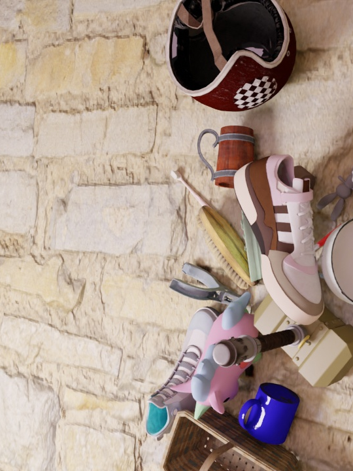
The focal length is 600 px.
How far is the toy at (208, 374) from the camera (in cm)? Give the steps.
Edge pixels: (254, 315), (194, 417)
Actual size parallel to the image plane: about 22.1 cm
Size in the image = sqrt((254 - 194)^2 + (417 - 315)^2) = 118 px
Distance = focal length * actual size / size in the image = 600 * 22.1 / 118 = 112.4 cm
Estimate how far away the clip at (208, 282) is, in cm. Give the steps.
Edge pixels: (182, 267), (239, 296)
Actual size parallel to the image plane: about 12.9 cm
Size in the image = sqrt((239 - 182)^2 + (296 - 267)^2) = 64 px
Distance = focal length * actual size / size in the image = 600 * 12.9 / 64 = 120.9 cm
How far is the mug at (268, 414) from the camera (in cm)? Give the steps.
Edge pixels: (280, 384), (256, 439)
Actual size parallel to the image plane: about 11.0 cm
Size in the image = sqrt((280 - 256)^2 + (439 - 384)^2) = 60 px
Distance = focal length * actual size / size in the image = 600 * 11.0 / 60 = 110.0 cm
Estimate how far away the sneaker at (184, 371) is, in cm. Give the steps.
Edge pixels: (218, 311), (151, 436)
Actual size parallel to the image plane: about 27.8 cm
Size in the image = sqrt((218 - 151)^2 + (436 - 311)^2) = 142 px
Distance = focal length * actual size / size in the image = 600 * 27.8 / 142 = 117.5 cm
